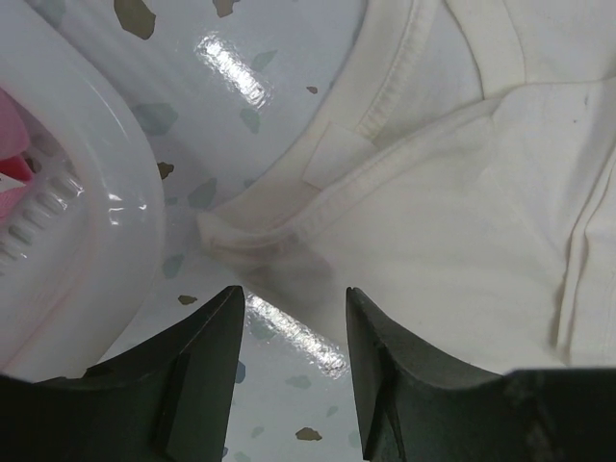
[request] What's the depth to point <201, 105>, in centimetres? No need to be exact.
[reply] About 17cm.
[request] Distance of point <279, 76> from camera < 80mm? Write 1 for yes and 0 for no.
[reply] 0
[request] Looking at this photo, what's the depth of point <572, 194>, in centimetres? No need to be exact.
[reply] About 20cm.
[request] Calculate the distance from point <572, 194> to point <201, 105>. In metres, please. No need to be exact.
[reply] About 0.20m.
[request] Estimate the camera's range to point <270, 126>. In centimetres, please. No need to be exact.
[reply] About 17cm.
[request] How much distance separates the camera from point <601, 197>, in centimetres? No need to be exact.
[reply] About 20cm.
